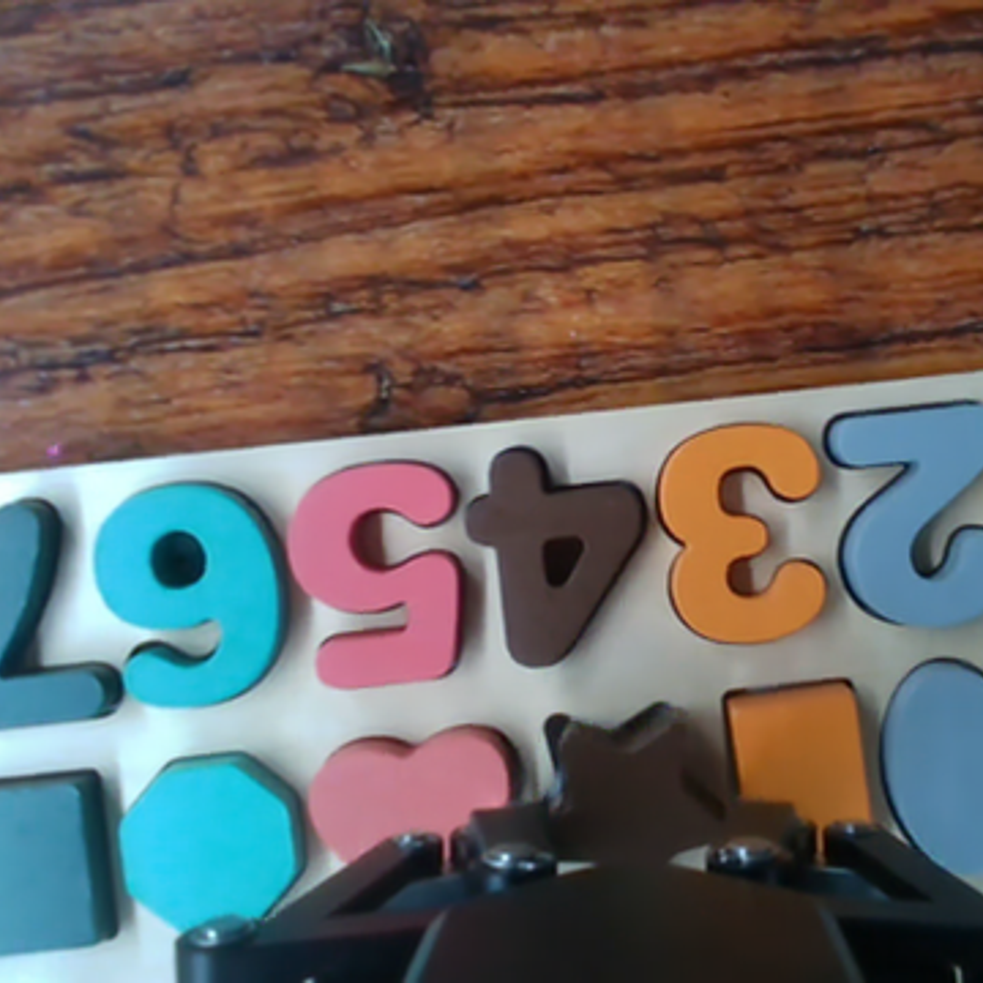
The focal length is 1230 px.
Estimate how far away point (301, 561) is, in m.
0.24
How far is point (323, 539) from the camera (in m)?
0.24
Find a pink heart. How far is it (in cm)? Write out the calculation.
Pixel: (389, 790)
Endpoints: (309, 811), (510, 762)
Span in the image = √((510 - 309)² + (811 - 762)²) = 207 px
True span ≈ 4.1 cm
Depth = focal length · true span / span in the image = 1230 · 4.1 / 207 = 24.4 cm
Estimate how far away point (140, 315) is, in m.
0.26
